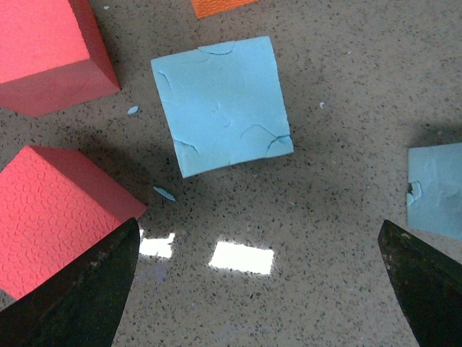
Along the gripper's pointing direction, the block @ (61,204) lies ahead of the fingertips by 0.030 meters.
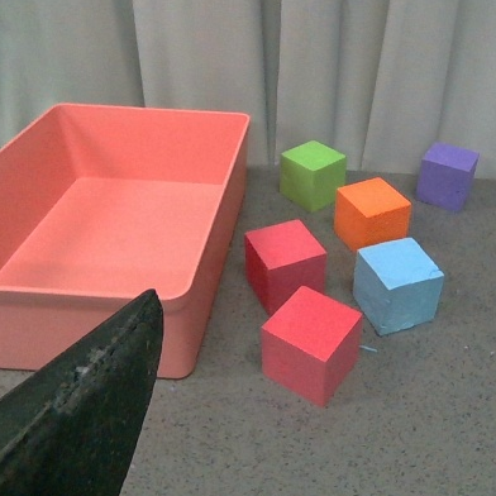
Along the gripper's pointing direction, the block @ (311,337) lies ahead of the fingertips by 0.209 meters.
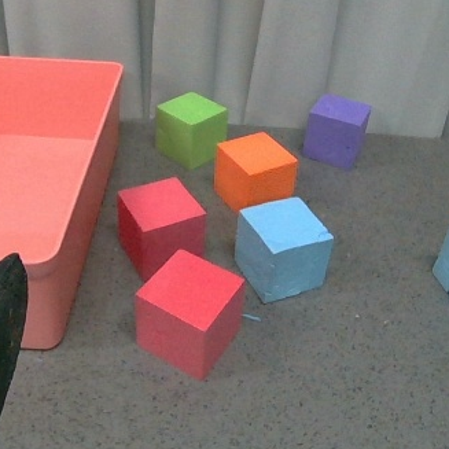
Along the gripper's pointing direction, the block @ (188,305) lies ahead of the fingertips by 0.210 meters.
